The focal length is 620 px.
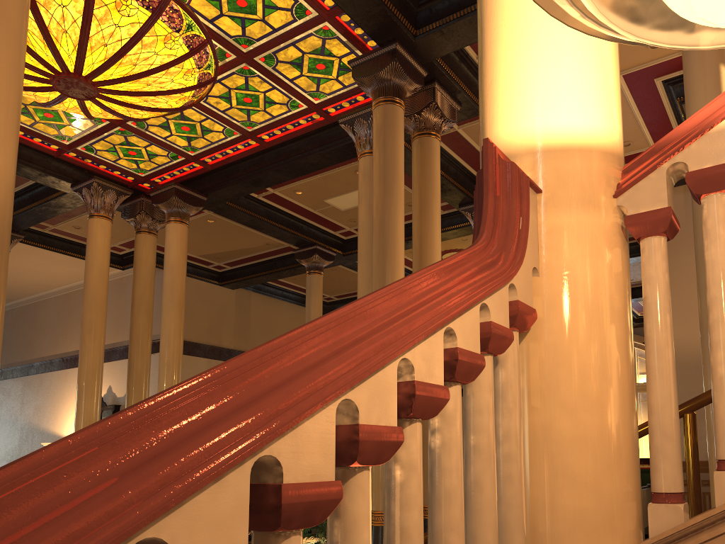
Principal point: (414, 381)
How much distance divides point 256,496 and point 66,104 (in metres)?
8.45

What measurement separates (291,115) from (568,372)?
27.3ft

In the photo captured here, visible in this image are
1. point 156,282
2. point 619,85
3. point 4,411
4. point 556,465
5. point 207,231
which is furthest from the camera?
point 4,411

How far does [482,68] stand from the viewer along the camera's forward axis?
1.54m

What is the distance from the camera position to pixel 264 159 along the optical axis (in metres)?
9.51

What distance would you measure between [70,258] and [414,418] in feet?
53.1

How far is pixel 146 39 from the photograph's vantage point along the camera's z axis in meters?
6.42

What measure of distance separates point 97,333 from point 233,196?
3.13 m

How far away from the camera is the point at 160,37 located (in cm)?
646

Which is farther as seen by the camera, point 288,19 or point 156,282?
point 156,282

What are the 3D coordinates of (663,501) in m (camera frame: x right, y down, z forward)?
(0.53, 0.25, 1.29)

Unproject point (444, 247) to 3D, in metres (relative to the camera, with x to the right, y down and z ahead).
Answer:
(0.71, -3.04, 13.94)

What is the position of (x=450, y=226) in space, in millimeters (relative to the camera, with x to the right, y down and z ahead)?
(735, -3046, 12069)

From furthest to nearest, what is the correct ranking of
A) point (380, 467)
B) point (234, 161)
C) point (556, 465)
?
point (234, 161) > point (380, 467) > point (556, 465)

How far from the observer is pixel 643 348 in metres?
21.4

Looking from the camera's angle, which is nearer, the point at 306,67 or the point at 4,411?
the point at 306,67

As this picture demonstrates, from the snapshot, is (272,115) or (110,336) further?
(110,336)

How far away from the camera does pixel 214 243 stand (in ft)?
44.0

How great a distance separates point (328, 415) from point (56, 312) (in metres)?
19.0

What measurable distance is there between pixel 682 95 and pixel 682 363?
4.38 meters

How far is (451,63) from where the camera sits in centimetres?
722

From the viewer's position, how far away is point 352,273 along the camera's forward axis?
1577cm

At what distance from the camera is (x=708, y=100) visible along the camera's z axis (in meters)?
5.28
